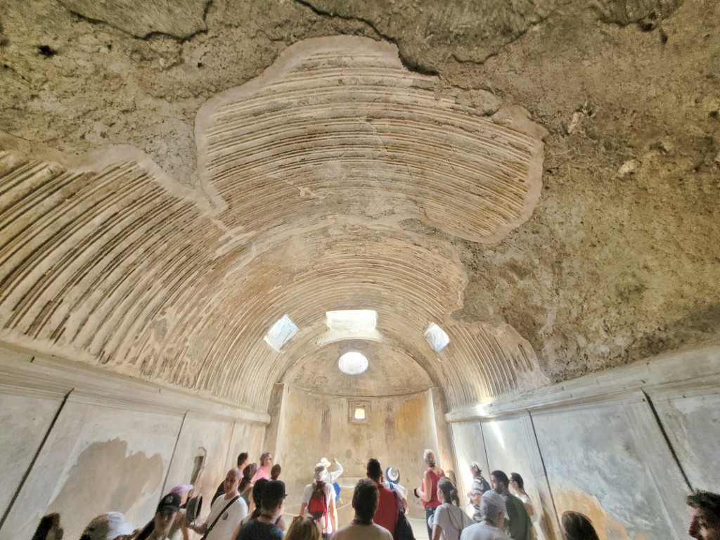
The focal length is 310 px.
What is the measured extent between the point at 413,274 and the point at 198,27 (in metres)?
5.18

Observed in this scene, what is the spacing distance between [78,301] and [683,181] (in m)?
5.95

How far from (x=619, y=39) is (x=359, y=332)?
31.3 feet

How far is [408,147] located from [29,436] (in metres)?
4.91

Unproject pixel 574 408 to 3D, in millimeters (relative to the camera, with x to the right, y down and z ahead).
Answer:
(2982, 1918, 4344)

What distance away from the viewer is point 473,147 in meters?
3.40

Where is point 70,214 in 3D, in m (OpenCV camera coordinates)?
(-2.82, -0.54, 3.05)

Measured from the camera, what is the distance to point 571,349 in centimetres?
429

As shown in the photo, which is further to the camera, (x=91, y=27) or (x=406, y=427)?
(x=406, y=427)

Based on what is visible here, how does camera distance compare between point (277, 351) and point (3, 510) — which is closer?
point (3, 510)

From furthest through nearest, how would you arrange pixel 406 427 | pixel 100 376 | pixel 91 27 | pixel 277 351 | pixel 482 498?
pixel 406 427
pixel 277 351
pixel 100 376
pixel 482 498
pixel 91 27

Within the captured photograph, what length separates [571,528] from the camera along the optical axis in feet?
7.28

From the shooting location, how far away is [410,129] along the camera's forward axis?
3441mm

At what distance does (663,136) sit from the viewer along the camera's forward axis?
2578 millimetres

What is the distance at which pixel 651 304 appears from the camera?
10.3ft

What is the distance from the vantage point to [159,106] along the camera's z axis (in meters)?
2.84

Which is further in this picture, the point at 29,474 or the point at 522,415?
the point at 522,415

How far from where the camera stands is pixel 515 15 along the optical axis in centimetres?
236

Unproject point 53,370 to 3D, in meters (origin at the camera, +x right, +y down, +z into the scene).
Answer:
(-3.13, 1.03, 3.19)

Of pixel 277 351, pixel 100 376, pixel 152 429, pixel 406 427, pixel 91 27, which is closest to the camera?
pixel 91 27

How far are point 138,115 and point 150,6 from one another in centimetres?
92

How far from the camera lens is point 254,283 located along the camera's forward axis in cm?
613

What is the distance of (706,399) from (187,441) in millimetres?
7180
